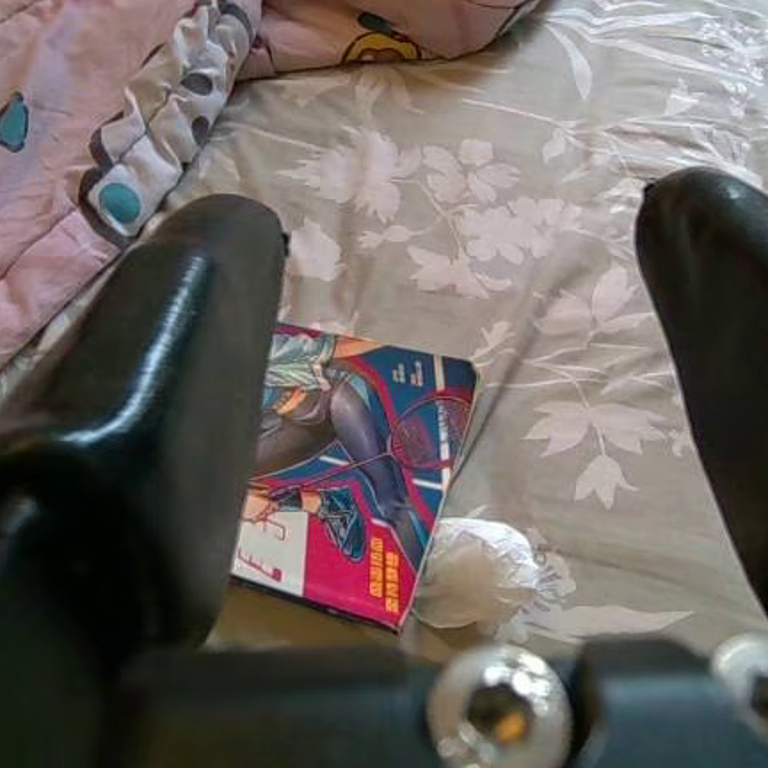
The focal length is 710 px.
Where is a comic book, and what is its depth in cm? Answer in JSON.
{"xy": [365, 420], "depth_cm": 40.6}
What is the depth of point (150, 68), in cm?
52.8
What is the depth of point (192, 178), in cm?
52.9
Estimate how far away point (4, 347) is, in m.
0.430
